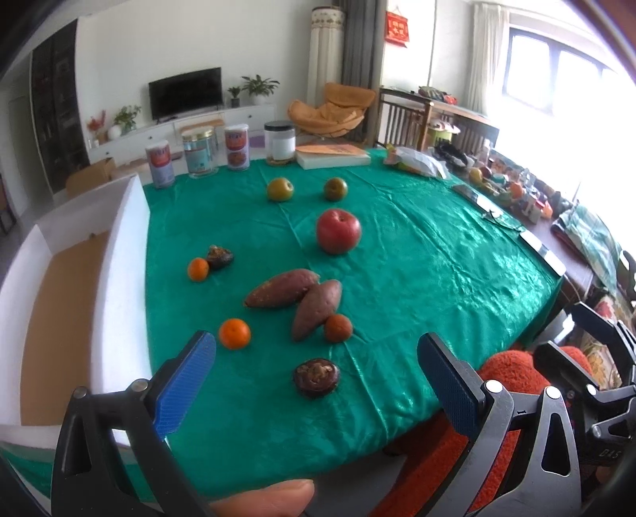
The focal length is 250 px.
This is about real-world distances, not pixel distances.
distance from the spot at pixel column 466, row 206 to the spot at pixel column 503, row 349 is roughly 16 inches
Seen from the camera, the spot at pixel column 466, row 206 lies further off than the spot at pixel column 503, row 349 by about 11 inches.
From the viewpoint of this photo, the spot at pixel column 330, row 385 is 8 inches away.
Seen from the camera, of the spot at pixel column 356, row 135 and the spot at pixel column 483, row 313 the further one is the spot at pixel column 356, row 135.
